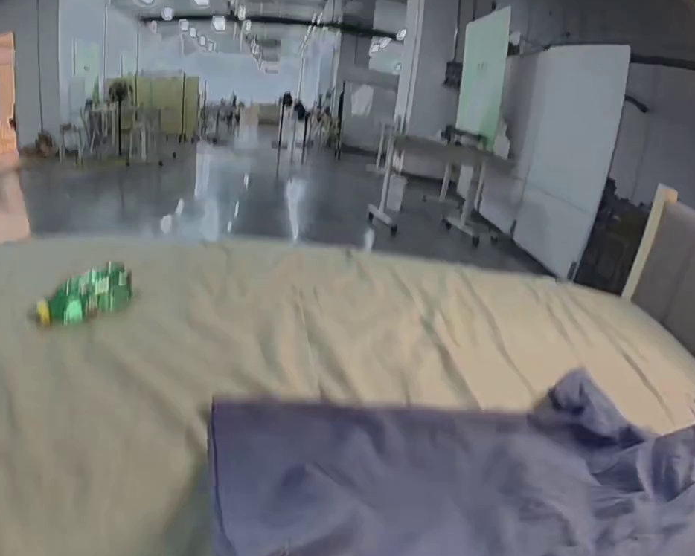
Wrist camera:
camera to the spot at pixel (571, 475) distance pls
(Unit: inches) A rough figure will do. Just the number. 15
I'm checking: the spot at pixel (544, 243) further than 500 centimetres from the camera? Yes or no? no
